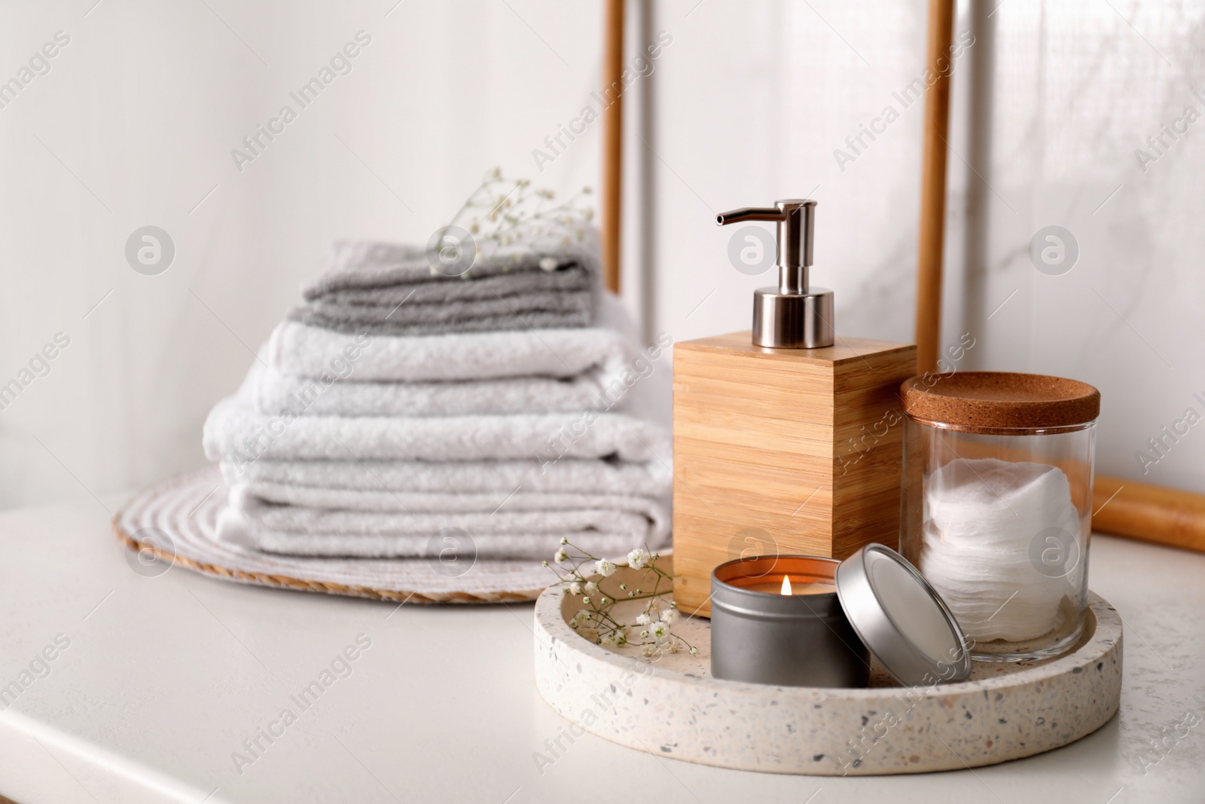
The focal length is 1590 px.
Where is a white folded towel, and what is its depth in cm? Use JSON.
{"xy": [427, 436], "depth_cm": 83.6}
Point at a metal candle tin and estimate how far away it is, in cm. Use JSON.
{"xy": [831, 623], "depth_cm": 63.8}
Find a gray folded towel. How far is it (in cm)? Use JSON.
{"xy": [451, 301], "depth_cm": 86.6}
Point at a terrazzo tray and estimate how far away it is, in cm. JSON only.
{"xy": [815, 713], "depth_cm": 60.6}
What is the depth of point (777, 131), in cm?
97.9
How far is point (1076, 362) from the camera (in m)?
0.870
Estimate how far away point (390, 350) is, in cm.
84.9
